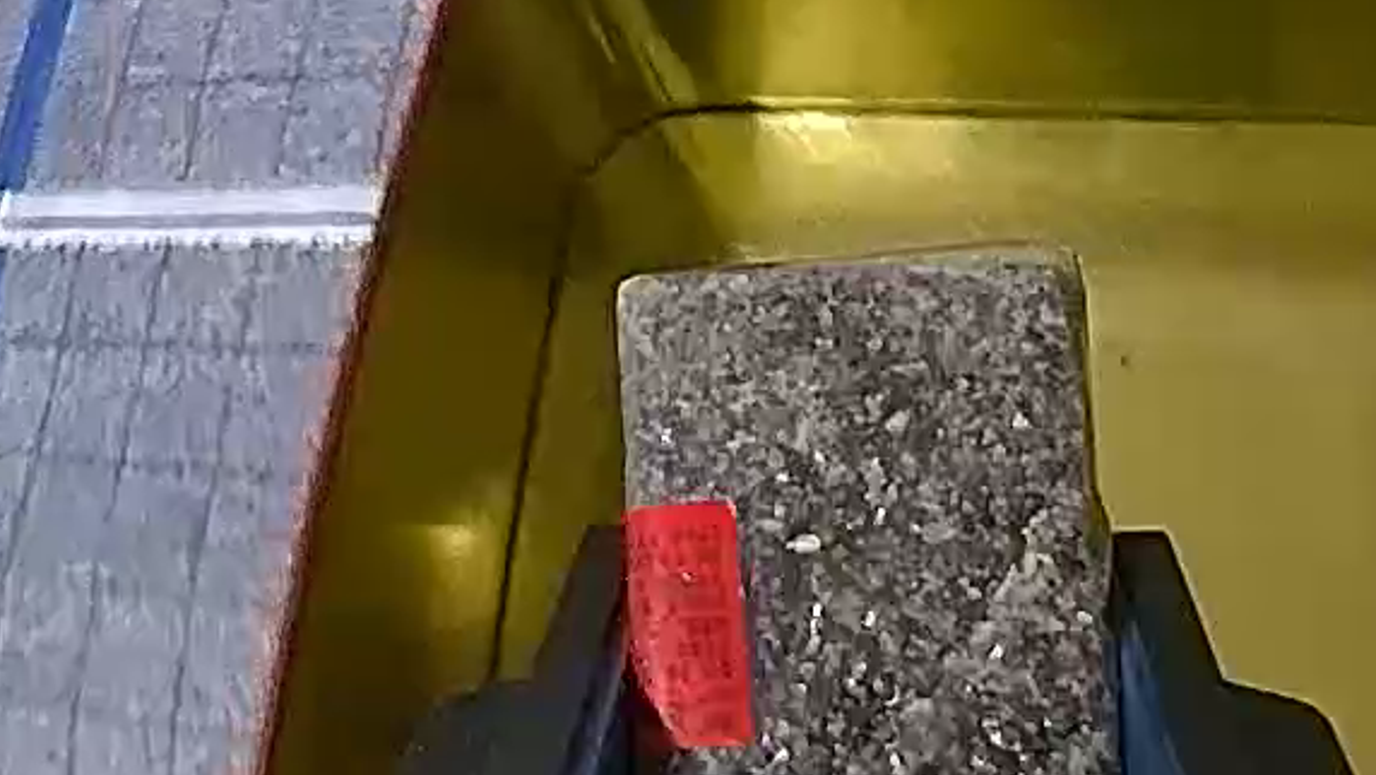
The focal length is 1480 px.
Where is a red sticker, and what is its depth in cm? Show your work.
Location: (681, 554)
Edges: (680, 501), (693, 746)
Span in pixels = √((693 − 680)² + (746 − 501)²) = 245 px
Real span ≈ 1.8 cm
Distance = focal length × real span / span in pixels = 1480 × 1.8 / 245 = 10.9 cm
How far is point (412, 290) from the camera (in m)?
0.131
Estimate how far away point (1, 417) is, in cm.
18.2
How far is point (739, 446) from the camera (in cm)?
10.8
